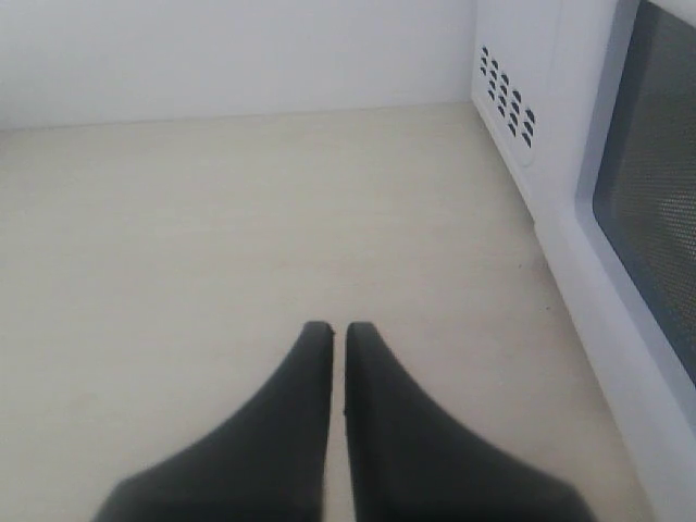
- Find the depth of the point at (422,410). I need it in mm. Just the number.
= 79
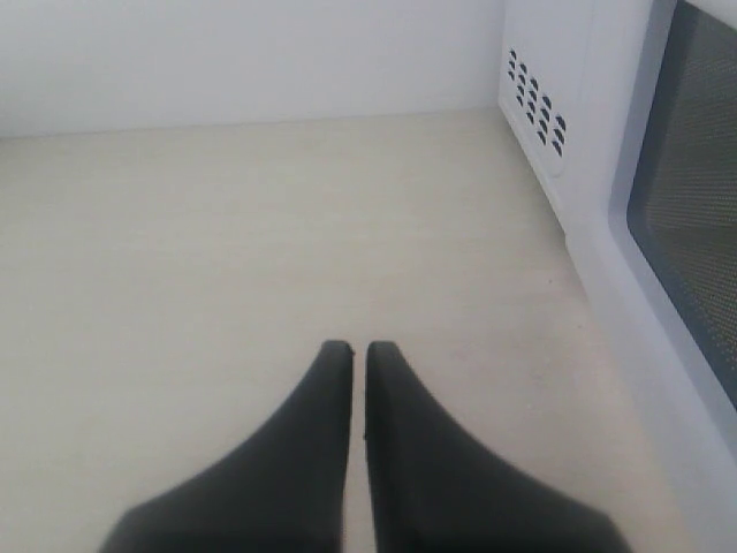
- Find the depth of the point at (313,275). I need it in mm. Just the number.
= 405
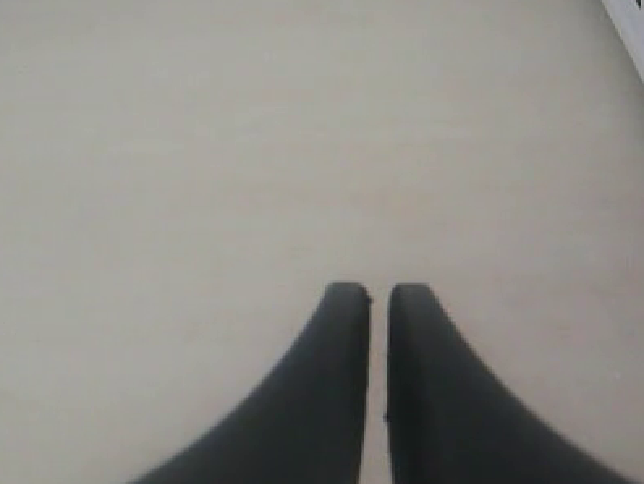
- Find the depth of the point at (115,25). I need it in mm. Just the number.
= 569
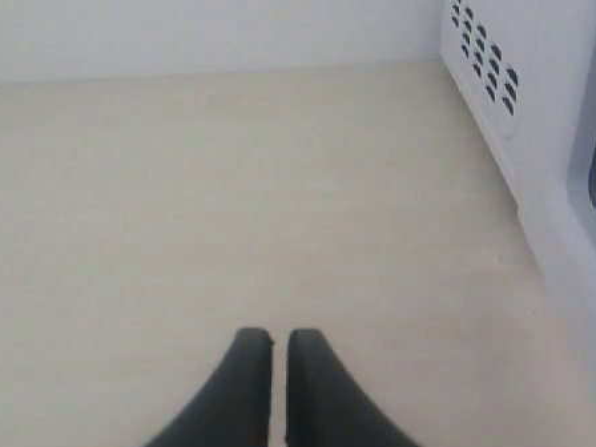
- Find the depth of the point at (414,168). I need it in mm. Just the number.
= 468
